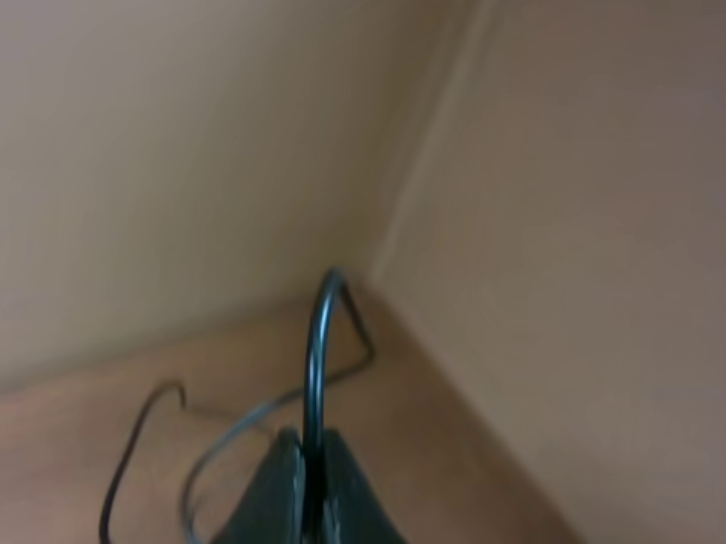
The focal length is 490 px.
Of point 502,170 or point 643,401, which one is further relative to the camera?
point 502,170

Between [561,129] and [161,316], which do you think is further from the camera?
[161,316]

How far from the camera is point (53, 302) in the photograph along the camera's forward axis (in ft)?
1.535

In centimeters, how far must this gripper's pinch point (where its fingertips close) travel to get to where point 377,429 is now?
52.2

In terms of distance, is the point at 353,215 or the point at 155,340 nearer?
the point at 155,340

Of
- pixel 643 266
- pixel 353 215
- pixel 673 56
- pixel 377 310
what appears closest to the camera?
pixel 673 56

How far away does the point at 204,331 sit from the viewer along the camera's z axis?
623mm

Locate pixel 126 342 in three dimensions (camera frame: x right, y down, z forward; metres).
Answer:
(-0.288, 0.086, 0.569)

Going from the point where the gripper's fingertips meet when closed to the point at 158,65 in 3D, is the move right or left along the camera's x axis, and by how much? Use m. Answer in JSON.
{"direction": "left", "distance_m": 0.150}

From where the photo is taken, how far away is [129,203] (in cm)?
43.9

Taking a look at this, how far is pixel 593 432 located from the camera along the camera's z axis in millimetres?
537

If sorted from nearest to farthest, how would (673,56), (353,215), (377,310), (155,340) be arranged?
(673,56), (155,340), (353,215), (377,310)

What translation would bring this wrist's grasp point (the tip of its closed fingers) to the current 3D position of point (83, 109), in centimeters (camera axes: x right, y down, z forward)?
(-20.5, -16.0, 26.1)

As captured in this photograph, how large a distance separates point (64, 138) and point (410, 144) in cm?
38.9

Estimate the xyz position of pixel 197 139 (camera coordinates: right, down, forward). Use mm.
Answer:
(-152, -121, 436)

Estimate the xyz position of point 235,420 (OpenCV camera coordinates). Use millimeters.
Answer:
(-146, 170, 548)

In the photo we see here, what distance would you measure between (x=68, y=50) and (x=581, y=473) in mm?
625

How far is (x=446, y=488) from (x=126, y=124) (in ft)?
1.642

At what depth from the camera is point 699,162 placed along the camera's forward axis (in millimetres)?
408

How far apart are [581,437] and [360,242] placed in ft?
1.182

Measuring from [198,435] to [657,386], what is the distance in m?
0.456

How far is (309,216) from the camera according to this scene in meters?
0.604

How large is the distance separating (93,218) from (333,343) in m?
0.351

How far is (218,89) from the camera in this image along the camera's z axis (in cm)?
41.3

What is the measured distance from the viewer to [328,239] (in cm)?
66.0

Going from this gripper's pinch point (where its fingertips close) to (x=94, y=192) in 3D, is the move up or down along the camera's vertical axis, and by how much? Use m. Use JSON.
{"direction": "up", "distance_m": 0.105}

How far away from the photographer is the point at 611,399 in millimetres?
512
